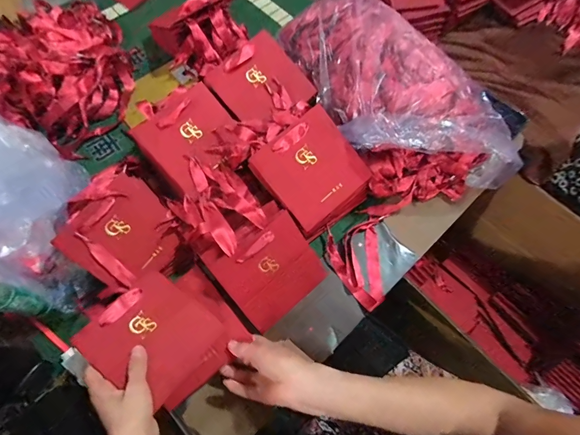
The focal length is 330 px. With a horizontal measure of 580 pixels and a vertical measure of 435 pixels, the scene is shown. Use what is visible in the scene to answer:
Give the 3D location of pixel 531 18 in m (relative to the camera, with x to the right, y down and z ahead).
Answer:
(0.575, -0.475, 0.842)

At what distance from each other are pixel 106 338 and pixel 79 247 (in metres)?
0.134

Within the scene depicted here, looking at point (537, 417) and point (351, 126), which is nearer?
point (537, 417)

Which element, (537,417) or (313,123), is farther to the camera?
(313,123)

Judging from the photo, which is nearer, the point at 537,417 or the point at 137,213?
the point at 537,417

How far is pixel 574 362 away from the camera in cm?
70.7

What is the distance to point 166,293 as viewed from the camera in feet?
1.523

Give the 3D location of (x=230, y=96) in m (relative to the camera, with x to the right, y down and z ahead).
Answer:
(-0.100, -0.199, 0.552)

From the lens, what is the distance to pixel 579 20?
774mm

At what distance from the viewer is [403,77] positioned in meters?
0.540

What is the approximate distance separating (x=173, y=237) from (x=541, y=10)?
967mm

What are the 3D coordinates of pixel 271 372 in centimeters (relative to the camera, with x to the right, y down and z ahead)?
(-2.3, 18.8, 39.2)

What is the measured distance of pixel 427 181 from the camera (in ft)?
1.895

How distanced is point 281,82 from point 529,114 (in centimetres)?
48.8

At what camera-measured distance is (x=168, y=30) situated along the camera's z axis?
2.148 feet

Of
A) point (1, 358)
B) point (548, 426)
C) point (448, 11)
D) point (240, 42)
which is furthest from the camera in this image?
point (448, 11)

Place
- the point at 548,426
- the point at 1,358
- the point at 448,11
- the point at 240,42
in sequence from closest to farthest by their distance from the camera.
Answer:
the point at 548,426
the point at 1,358
the point at 240,42
the point at 448,11

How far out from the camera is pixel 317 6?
0.596 meters

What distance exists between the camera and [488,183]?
587 mm

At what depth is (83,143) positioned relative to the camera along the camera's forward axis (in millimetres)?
617

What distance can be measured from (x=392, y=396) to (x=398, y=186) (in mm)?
320

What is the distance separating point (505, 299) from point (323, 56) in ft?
2.375

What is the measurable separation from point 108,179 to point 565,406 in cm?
91.0
